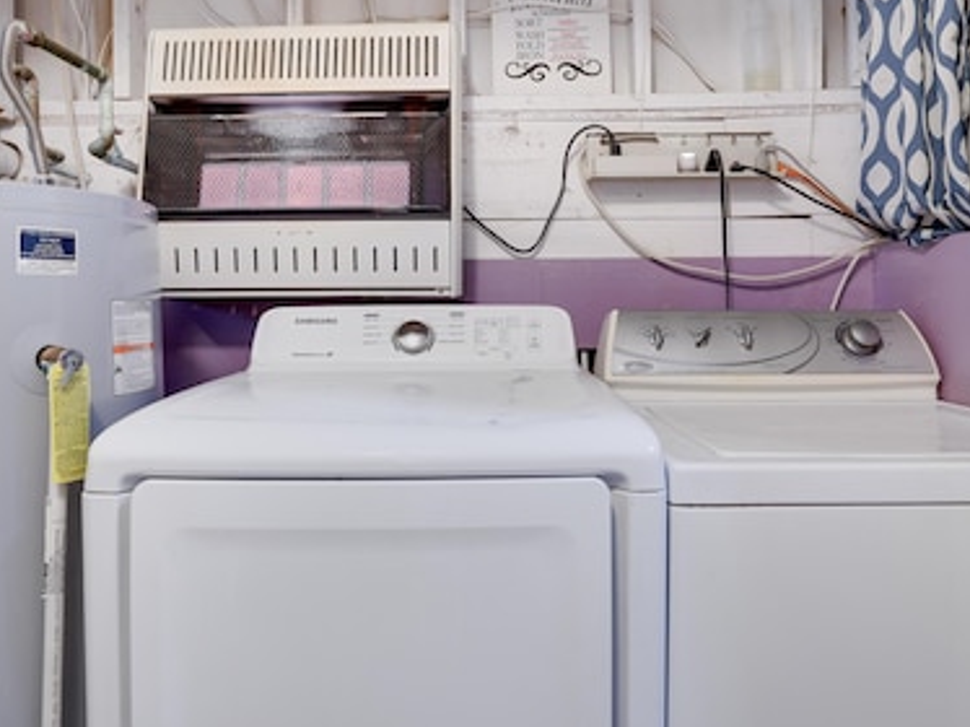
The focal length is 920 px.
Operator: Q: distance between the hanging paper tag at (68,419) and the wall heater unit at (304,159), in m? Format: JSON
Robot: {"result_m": 0.73}
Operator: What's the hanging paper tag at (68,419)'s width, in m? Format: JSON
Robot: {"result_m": 0.05}
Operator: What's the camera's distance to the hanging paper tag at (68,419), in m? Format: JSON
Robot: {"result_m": 1.23}
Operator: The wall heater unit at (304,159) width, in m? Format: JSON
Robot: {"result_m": 0.60}
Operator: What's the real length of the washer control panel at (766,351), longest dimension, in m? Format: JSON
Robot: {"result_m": 0.60}
